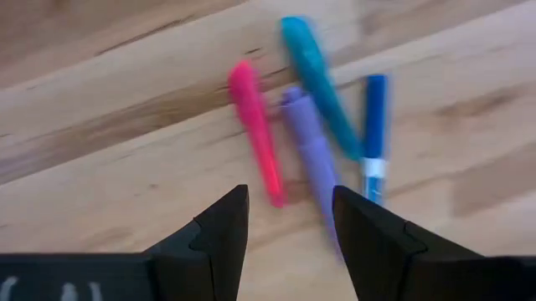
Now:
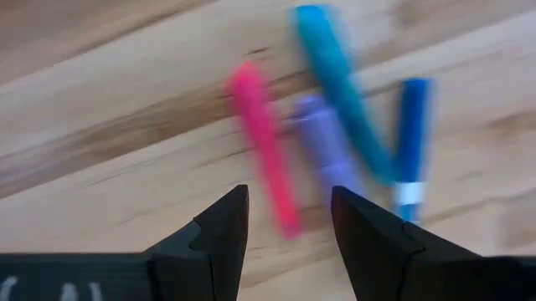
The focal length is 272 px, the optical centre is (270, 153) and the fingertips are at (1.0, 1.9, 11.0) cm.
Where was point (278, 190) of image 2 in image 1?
[267, 166]
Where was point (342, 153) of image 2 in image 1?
[319, 133]
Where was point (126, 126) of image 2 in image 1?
[138, 113]
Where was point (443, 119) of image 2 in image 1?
[399, 108]
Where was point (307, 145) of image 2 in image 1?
[292, 127]
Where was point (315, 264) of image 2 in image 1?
[300, 233]
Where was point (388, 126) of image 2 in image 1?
[355, 113]
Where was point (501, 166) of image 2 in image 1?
[448, 148]
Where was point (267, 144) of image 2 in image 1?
[259, 126]
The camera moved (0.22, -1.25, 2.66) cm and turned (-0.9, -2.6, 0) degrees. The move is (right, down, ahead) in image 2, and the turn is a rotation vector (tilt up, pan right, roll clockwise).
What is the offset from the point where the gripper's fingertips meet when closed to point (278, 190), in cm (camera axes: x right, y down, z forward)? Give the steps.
Match in image 1: (267, 166)
Lens distortion: small
Without the rotation = (267, 166) rotated by (0.9, 2.6, 0) degrees = (279, 162)
Parallax in y = 162 - 190 = -28 px
Pixels from centre = 162 - 153 = 9 px
Depth = (focal length * move down - pixels from centre * move ahead) / parallax = (272 * (-1.25) - 9 * 2.66) / (-28) = (-340 - 23.94) / (-28) = -363.94 / (-28) = 13.0 cm
Right of the camera = (x - centre x) * depth / focal length = (278 - 270) * 13.0 / 272 = 0.4 cm
Down from the camera = (y - centre y) * depth / focal length = (190 - 153) * 13.0 / 272 = 1.8 cm
From the fingertips = (right, down, depth) - fingertips = (0.4, 1.8, 13.0) - (1.0, 1.9, 11.0) = (-0.6, -0.1, 2.0) cm
Between the fingers? no
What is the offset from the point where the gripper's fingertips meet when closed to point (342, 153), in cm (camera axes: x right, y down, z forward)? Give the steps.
Match in image 1: (319, 133)
Lens distortion: small
Without the rotation = (319, 133) rotated by (0.9, 2.6, 0) degrees = (332, 128)
Parallax in y = 128 - 153 = -25 px
Pixels from centre = 128 - 153 = -25 px
Depth = (focal length * move down - pixels from centre * move ahead) / parallax = (272 * (-1.25) - (-25) * 2.66) / (-25) = (-340 - (-66.5)) / (-25) = -273.5 / (-25) = 10.9 cm
Right of the camera = (x - centre x) * depth / focal length = (342 - 270) * 10.9 / 272 = 2.9 cm
Down from the camera = (y - centre y) * depth / focal length = (153 - 153) * 10.9 / 272 = 0.0 cm
From the fingertips = (right, down, depth) - fingertips = (2.9, 0.0, 10.9) - (1.0, 1.9, 11.0) = (1.9, -1.9, -0.1) cm
Between the fingers? maybe
